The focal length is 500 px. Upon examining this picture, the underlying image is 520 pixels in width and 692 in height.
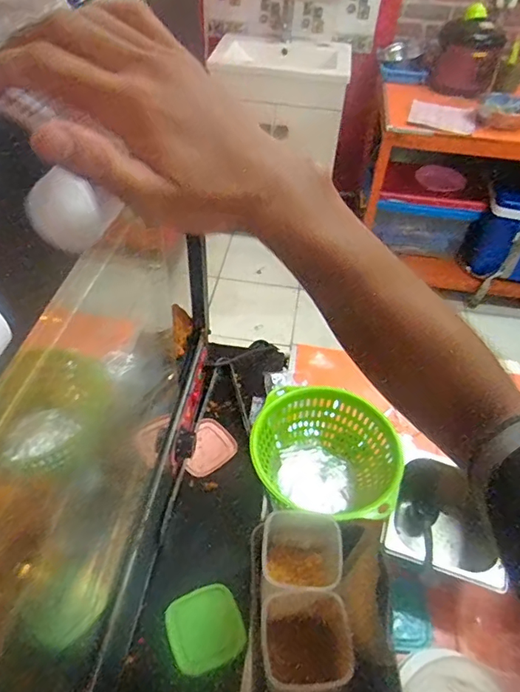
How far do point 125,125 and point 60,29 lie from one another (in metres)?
0.051

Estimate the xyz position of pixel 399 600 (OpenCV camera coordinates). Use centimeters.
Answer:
(18.8, 34.1, 67.0)

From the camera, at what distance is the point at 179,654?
64.4cm

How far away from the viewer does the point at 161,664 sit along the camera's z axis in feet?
2.105

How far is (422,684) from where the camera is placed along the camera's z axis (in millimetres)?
594

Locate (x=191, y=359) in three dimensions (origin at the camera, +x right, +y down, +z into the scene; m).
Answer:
(-0.116, 0.023, 0.851)

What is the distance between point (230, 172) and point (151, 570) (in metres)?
0.625

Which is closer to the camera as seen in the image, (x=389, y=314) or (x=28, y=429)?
(x=389, y=314)

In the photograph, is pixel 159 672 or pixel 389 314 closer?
pixel 389 314

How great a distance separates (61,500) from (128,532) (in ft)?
0.329

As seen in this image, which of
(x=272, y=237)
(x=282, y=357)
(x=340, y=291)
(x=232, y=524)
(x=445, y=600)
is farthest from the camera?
(x=282, y=357)

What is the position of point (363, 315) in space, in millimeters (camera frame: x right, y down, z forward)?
(65, -19, 315)

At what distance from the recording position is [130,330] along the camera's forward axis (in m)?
1.053

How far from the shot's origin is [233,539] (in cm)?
76.7

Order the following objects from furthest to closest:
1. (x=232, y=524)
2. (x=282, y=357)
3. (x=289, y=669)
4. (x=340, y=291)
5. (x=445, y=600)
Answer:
(x=282, y=357) → (x=232, y=524) → (x=445, y=600) → (x=289, y=669) → (x=340, y=291)

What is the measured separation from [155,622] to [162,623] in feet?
0.046

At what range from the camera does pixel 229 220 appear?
0.895ft

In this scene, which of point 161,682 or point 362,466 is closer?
point 161,682

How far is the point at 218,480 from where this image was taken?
806 mm

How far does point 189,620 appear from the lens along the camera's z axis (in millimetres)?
662

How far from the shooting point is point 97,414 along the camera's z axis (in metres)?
0.741

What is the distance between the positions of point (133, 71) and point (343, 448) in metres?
0.726

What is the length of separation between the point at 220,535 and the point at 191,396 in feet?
0.754
